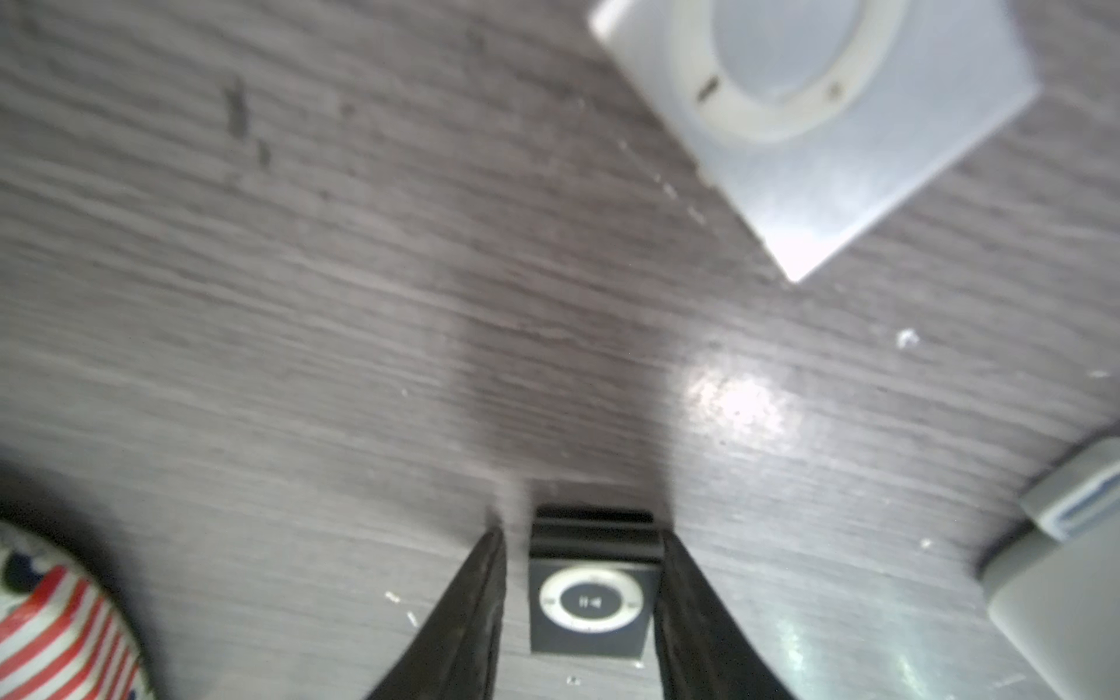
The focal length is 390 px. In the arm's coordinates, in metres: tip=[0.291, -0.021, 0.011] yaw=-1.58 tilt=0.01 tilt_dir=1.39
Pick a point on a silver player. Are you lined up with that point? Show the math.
Silver player: at (819, 133)
Where the gripper would land: (570, 558)
Offset right in the image ≈ 0.029 m
Offset up in the image ≈ 0.087 m
Image right, in the arm's axes = (cos(yaw), sin(yaw)) = (cos(-1.58), sin(-1.58)) = (-0.009, -1.000)
Image up, in the arm's axes = (-sin(yaw), cos(yaw)) = (1.000, -0.009)
Move = offset right · image right + offset up · image up = 0.029 · (-0.009, -1.000) + 0.087 · (1.000, -0.009) = (0.087, -0.030) m
Target = tip + move = (0.291, -0.021) + (0.087, -0.030) = (0.378, -0.051) m
Length of the move = √(0.087² + (-0.030)²) = 0.092 m
Lined up (within 0.02 m)? 0.092 ≥ 0.02, so no
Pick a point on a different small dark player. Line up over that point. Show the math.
Different small dark player: at (590, 606)
Where the gripper would land: (570, 558)
Offset right in the image ≈ 0.005 m
Offset up in the image ≈ 0.001 m
Image right, in the arm's axes = (cos(yaw), sin(yaw)) = (cos(-1.58), sin(-1.58)) = (-0.009, -1.000)
Image up, in the arm's axes = (-sin(yaw), cos(yaw)) = (1.000, -0.009)
Move = offset right · image right + offset up · image up = 0.005 · (-0.009, -1.000) + 0.001 · (1.000, -0.009) = (0.001, -0.005) m
Target = tip + move = (0.291, -0.021) + (0.001, -0.005) = (0.292, -0.026) m
Length of the move = √(0.001² + (-0.005)²) = 0.005 m
Lined up to begin with (within 0.02 m)? 0.005 < 0.02, so yes
